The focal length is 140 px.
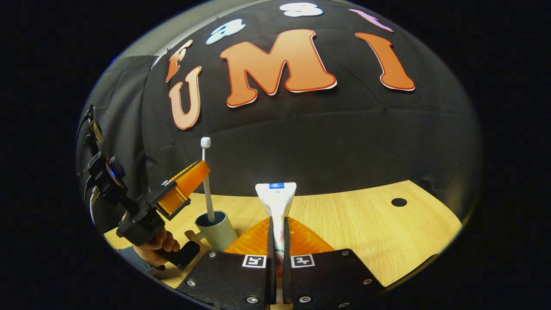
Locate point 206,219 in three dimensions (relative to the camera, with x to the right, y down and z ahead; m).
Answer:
(-0.157, 0.152, 0.252)

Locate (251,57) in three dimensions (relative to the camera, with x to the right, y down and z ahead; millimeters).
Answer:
(-83, -374, 326)

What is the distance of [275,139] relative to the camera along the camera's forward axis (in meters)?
0.42

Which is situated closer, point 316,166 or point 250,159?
point 316,166

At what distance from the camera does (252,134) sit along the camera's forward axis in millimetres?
434

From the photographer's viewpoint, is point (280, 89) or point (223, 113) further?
point (223, 113)

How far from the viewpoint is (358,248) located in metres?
0.18

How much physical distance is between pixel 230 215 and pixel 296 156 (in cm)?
30.7

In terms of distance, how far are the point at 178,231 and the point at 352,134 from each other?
628mm

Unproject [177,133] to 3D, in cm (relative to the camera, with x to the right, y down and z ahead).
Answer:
(-48.4, -14.1, 53.7)

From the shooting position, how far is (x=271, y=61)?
1.047 ft

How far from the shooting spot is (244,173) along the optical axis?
49.4 cm

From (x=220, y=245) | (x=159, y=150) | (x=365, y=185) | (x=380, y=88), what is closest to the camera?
(x=220, y=245)

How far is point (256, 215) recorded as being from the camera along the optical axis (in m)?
0.39

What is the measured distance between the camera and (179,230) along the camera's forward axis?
0.30 meters

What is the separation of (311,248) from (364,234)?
240mm

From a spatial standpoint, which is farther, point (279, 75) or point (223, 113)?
point (223, 113)

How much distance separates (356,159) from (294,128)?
218 mm

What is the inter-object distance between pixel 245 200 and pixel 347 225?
376 millimetres

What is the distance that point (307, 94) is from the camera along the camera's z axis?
34.0cm

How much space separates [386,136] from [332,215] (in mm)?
312

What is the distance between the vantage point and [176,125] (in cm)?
52.5

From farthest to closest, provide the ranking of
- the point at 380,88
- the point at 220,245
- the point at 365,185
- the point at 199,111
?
the point at 199,111 > the point at 365,185 > the point at 380,88 > the point at 220,245
